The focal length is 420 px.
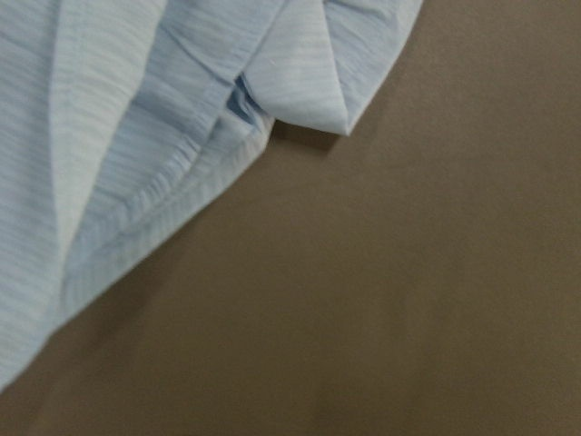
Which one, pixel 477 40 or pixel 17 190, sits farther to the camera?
pixel 477 40

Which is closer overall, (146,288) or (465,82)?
(146,288)

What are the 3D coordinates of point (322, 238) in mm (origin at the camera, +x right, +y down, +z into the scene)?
(14, 10, 195)

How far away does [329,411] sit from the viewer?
0.611 feet

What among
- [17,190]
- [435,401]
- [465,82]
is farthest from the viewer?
[465,82]

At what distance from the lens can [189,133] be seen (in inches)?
7.25

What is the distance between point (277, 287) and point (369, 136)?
0.09 meters

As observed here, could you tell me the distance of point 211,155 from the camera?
187mm

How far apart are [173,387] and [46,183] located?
100 millimetres

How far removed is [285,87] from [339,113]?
27 mm

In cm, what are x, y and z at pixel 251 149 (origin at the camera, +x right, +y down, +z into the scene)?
(-1.8, -3.1, 19.1)

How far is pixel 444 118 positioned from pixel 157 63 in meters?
0.14

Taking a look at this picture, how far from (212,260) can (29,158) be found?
86mm

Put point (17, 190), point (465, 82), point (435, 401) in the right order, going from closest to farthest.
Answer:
1. point (17, 190)
2. point (435, 401)
3. point (465, 82)

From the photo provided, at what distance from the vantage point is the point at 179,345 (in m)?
0.18

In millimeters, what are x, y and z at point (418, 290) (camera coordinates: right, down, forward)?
(61, 35, 201)

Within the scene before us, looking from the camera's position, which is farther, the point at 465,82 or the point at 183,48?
the point at 465,82

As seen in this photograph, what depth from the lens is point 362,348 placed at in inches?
7.58

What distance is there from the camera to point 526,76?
226 mm

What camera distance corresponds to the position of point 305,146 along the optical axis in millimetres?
199

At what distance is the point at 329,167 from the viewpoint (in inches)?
7.88

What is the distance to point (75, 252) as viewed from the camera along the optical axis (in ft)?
0.57

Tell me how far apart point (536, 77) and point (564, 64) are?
21 mm
